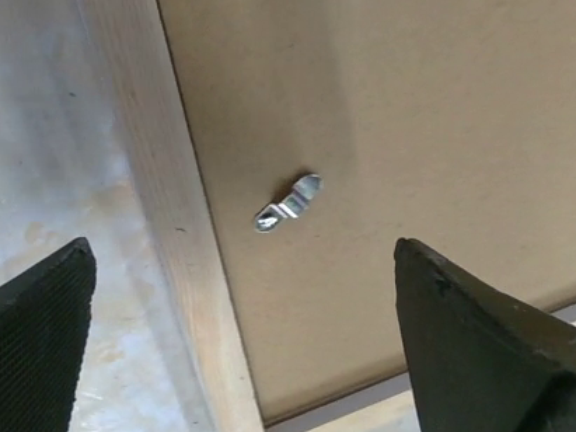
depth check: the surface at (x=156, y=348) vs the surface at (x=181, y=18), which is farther The surface at (x=156, y=348)
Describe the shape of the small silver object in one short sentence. It is a narrow, bent strip with rounded ends.
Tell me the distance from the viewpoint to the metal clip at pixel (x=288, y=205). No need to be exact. 18 centimetres
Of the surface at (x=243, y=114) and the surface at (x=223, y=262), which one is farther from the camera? The surface at (x=223, y=262)
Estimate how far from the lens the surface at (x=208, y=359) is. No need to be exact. 21 centimetres
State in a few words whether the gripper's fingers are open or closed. Open, spread apart
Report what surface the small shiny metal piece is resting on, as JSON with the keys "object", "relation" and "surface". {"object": "small metal piece", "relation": "on", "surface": "flat brown board"}
